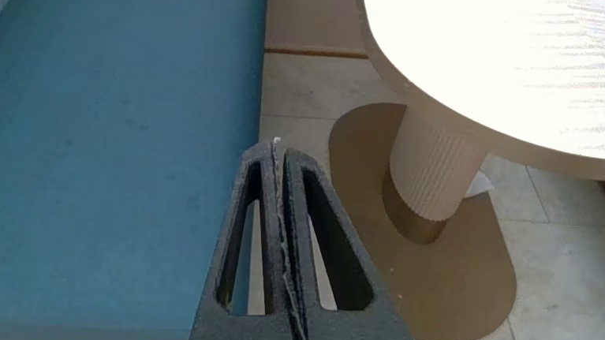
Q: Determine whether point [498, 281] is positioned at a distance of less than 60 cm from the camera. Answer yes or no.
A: no
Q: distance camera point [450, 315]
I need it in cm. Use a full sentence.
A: The z-distance from the camera to point [450, 315] is 111.0 cm.
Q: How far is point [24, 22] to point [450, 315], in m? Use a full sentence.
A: Between point [24, 22] and point [450, 315], the distance is 1.049 m.
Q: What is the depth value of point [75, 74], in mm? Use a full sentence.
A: Seen from the camera, point [75, 74] lies at a depth of 842 mm.
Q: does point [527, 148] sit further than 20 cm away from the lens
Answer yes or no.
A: yes
